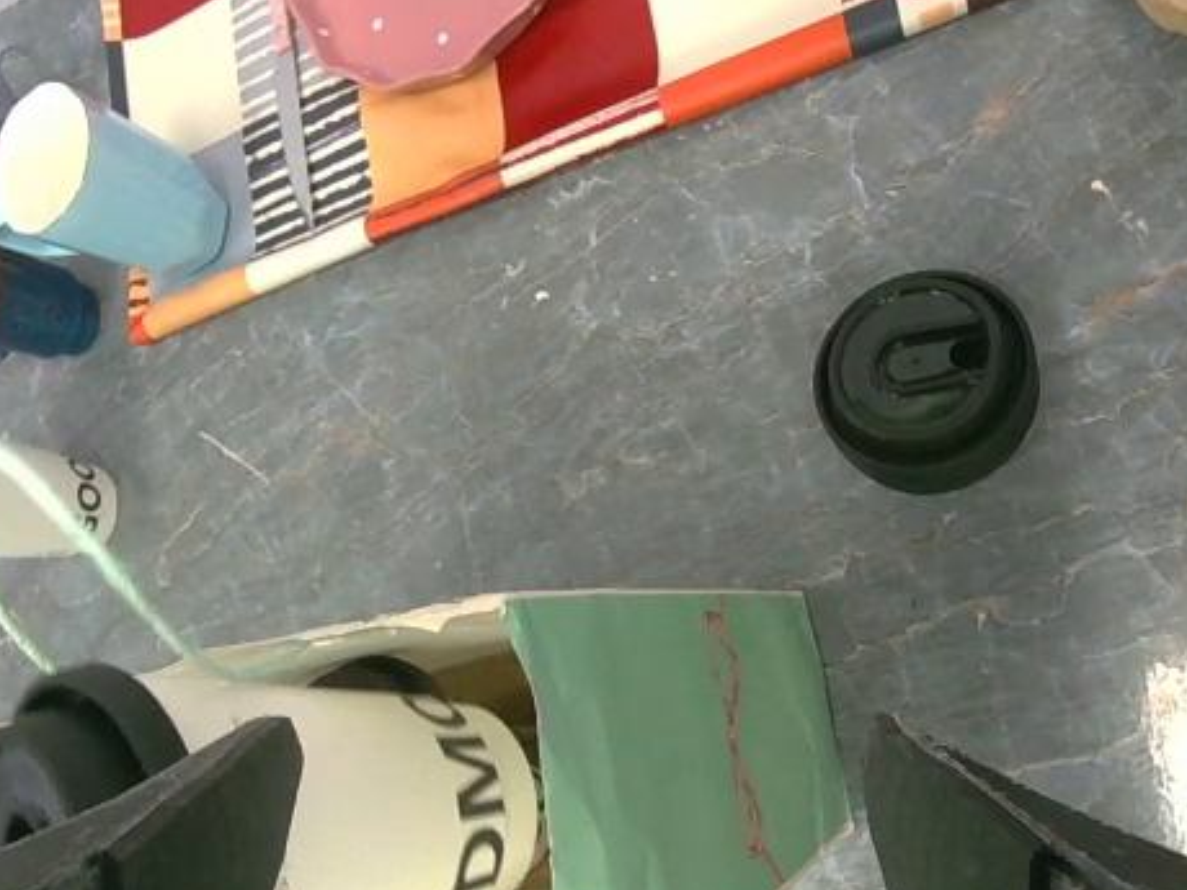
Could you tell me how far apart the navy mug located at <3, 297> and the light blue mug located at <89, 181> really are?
Approximately 136 millimetres.
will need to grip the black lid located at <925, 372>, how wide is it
Approximately 87 millimetres.
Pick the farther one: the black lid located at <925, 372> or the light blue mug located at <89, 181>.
The light blue mug.
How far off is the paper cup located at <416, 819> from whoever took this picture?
Approximately 249 millimetres.
